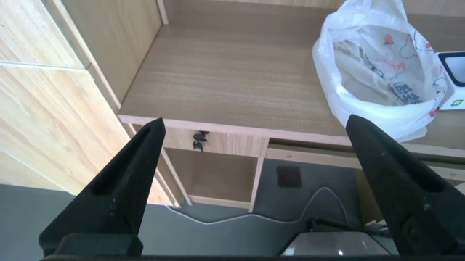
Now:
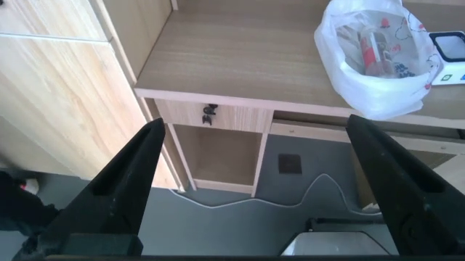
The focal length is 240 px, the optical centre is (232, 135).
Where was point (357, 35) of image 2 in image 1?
[359, 50]
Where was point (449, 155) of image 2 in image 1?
[459, 181]
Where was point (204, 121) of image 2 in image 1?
[195, 147]
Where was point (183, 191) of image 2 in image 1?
[178, 206]
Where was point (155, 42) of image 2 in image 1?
[143, 61]
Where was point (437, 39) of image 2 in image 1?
[447, 60]
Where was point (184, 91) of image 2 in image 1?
[172, 118]
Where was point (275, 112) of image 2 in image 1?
[271, 139]
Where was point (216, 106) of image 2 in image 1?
[208, 133]
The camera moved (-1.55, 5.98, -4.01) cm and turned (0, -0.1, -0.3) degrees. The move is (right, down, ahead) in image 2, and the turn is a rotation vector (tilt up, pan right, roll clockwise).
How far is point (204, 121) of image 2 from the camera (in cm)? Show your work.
In image 1: (195, 147)
Lens distortion: small
Corrected for the turn = (195, 147) rotated by (0, 0.1, 0.3) degrees = (195, 147)
Parallax in y = 147 - 121 = 26 px
Pixels from centre = 147 - 135 = 12 px
Depth = (focal length · move down - pixels from centre · move ahead) / parallax = (240 · 5.98 - 12 · (-4.01)) / 26 = (1435.2 - (-48.12)) / 26 = 1483.32 / 26 = 57.1 cm
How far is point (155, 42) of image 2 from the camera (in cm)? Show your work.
In image 1: (143, 61)
Lens distortion: small
Corrected for the turn = (143, 61) rotated by (0, 0.1, 0.3) degrees = (144, 61)
Parallax in y = 61 - 42 = 19 px
Pixels from centre = 61 - 135 = -74 px
Depth = (focal length · move down - pixels from centre · move ahead) / parallax = (240 · 5.98 - (-74) · (-4.01)) / 19 = (1435.2 - 296.74) / 19 = 1138.46 / 19 = 59.9 cm
